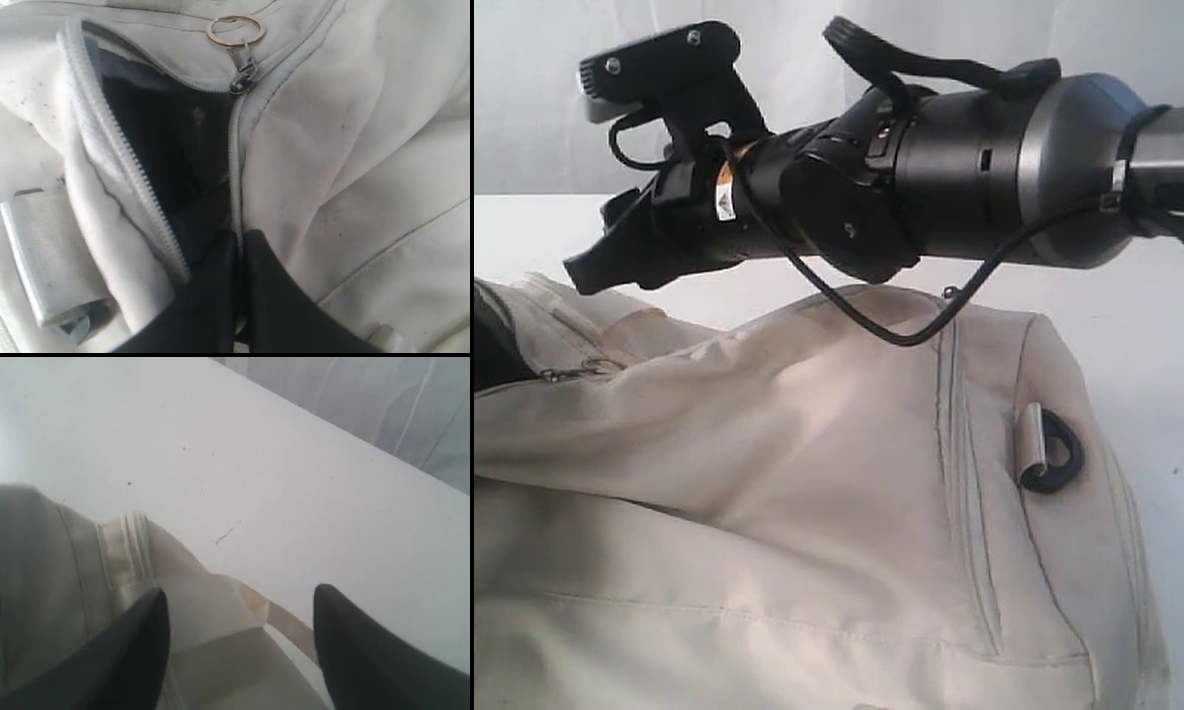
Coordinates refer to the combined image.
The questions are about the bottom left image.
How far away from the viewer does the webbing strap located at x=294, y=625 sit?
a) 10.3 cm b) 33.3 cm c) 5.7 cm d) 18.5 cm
b) 33.3 cm
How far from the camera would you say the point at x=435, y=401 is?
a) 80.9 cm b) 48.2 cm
b) 48.2 cm
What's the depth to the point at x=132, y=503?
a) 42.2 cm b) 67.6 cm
a) 42.2 cm
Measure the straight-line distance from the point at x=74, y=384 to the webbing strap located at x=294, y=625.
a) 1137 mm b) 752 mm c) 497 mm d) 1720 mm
c) 497 mm
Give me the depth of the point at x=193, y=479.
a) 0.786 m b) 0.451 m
b) 0.451 m
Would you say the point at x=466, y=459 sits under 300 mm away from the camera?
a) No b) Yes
a) No
